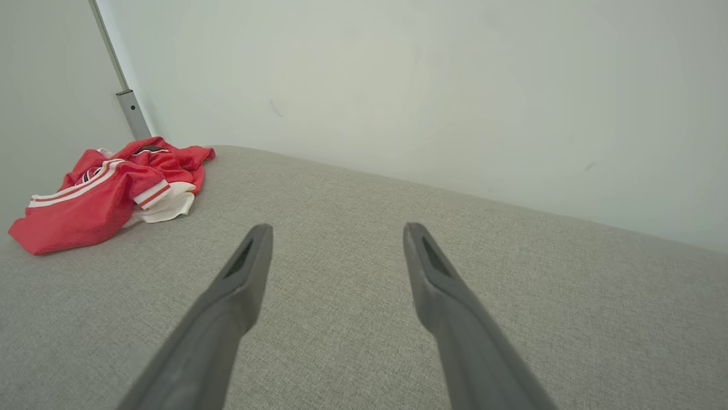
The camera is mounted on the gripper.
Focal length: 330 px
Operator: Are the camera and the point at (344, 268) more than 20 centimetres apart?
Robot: yep
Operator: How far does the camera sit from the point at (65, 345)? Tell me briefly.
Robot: Roughly 23.5 centimetres from the viewpoint.
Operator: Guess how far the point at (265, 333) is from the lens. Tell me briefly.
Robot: About 23.1 centimetres from the camera.
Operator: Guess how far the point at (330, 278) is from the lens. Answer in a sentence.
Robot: Its depth is about 26.9 centimetres.
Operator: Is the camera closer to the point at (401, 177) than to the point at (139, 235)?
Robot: nope
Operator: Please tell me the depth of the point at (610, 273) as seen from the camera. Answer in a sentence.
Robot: Its depth is about 27.5 centimetres.
